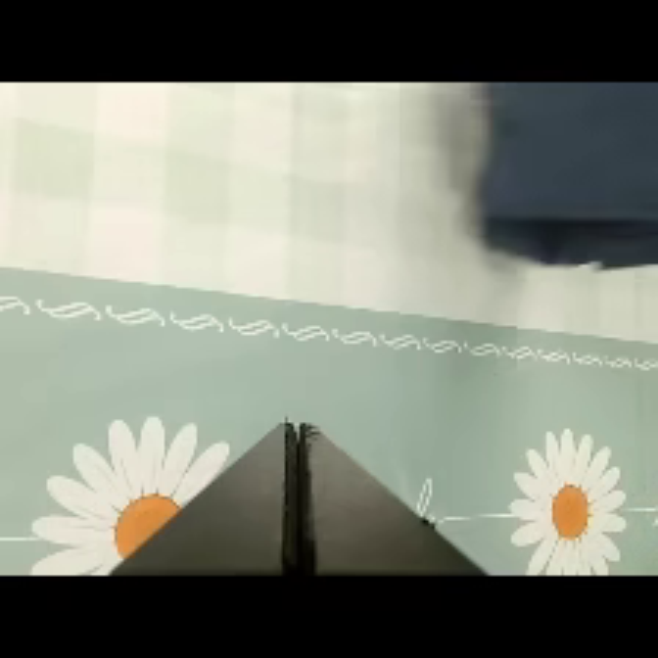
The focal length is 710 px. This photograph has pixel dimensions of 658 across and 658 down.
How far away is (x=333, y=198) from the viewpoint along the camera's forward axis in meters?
0.437

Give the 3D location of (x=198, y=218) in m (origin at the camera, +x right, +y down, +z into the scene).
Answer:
(-0.061, -0.068, 0.394)

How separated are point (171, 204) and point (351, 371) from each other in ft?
0.479

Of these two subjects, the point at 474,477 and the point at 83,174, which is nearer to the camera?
the point at 83,174

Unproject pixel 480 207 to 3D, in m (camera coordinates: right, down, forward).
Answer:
(0.121, -0.093, 0.493)

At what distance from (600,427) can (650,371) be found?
74 millimetres

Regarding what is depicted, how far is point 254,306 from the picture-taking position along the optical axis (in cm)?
40.7

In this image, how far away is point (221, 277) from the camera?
1.309 feet

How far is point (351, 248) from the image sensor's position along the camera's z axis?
44.1 centimetres

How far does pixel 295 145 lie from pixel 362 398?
0.160 m

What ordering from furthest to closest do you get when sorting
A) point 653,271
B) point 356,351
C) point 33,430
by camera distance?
point 653,271 → point 356,351 → point 33,430

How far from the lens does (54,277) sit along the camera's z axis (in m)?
0.356

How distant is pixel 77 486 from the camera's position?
35.3 cm

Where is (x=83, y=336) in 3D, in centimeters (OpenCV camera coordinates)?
(-11.4, -0.2, 36.0)

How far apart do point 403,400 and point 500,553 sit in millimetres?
130

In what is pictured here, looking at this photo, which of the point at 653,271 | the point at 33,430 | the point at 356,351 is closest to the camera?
the point at 33,430

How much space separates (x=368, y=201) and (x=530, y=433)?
0.661 feet

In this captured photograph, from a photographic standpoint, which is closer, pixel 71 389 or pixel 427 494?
pixel 71 389

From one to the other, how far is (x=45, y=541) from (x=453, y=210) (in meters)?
0.326

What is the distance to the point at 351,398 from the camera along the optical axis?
0.433 metres

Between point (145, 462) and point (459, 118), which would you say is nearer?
point (145, 462)

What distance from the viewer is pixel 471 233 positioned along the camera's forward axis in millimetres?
488

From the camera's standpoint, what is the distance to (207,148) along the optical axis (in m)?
0.400
